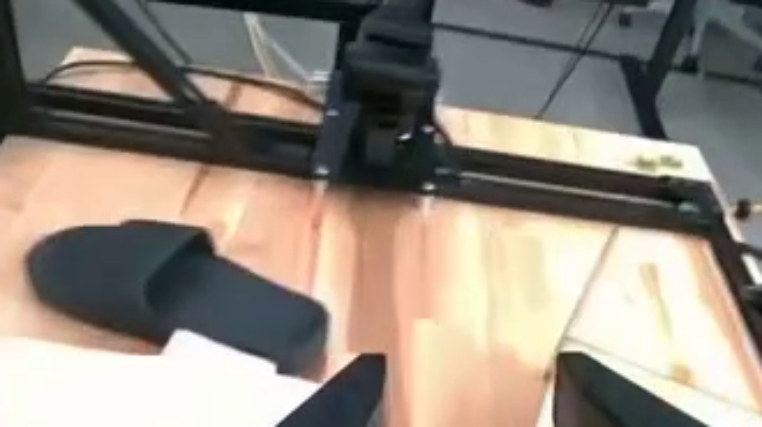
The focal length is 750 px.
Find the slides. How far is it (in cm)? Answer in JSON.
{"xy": [176, 289], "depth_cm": 56.6}
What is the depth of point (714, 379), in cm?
65.1
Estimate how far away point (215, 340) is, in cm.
54.8
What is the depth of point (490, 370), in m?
0.615
